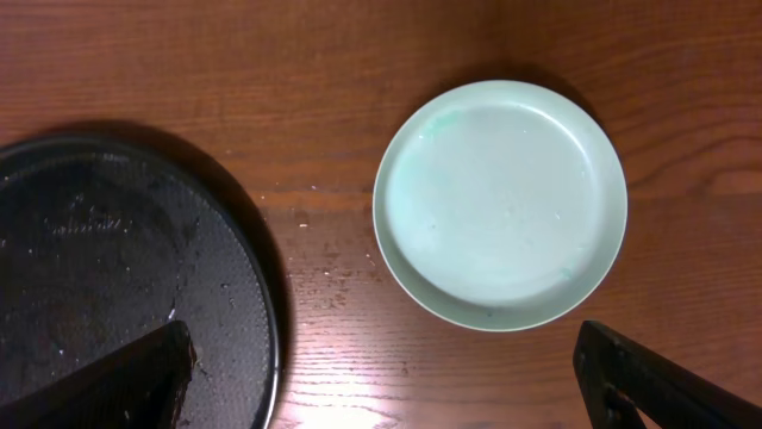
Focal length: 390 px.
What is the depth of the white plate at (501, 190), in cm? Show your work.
Actual size ~ 19.7 cm
Edges: (374, 206), (626, 206)
Size in the image = 626 - 374 = 252 px
Distance = focal length * actual size / size in the image = 390 * 19.7 / 252 = 30.5 cm
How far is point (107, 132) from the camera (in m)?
0.344
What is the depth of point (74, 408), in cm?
6.2
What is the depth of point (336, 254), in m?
0.332
